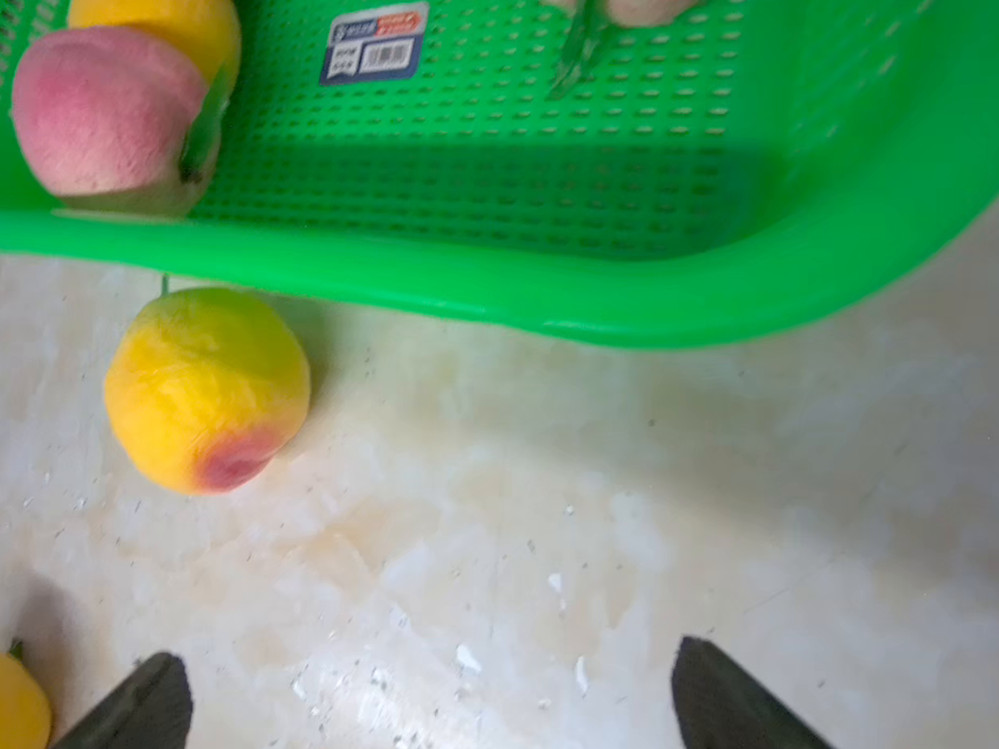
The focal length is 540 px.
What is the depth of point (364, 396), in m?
0.239
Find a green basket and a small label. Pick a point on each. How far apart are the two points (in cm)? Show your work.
Green basket: pixel (493, 181), depth ≈ 22.3 cm
Small label: pixel (375, 40), depth ≈ 25.8 cm
Difference across the image ≈ 9.0 cm
Depth difference = 25.8 - 22.3 = 3.5 cm
Total distance = sqrt(difference across the image^2 + depth difference^2) = sqrt(9.0^2 + 3.5^2) = 9.7 cm
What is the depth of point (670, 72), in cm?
20.0
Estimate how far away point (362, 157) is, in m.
0.252
